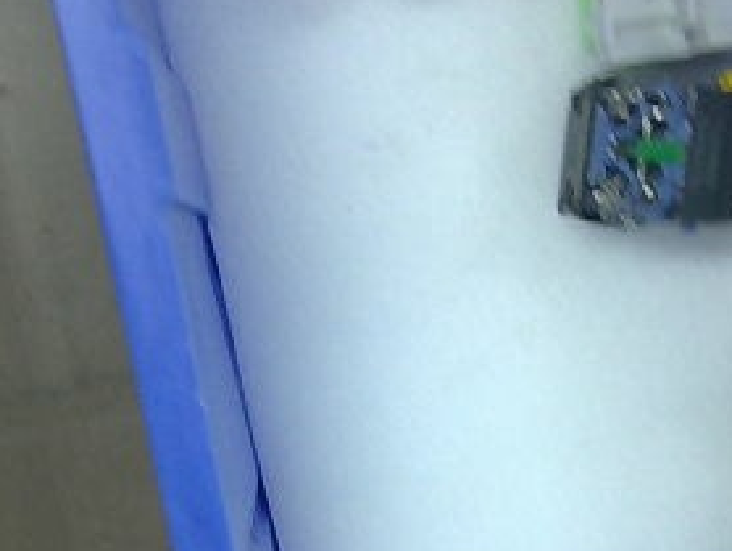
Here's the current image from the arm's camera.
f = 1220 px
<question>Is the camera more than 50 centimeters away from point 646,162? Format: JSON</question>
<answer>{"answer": false}</answer>
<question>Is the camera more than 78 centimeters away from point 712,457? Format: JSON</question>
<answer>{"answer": false}</answer>
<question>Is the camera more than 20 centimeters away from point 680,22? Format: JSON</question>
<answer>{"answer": true}</answer>
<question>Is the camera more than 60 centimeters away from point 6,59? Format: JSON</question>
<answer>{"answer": false}</answer>
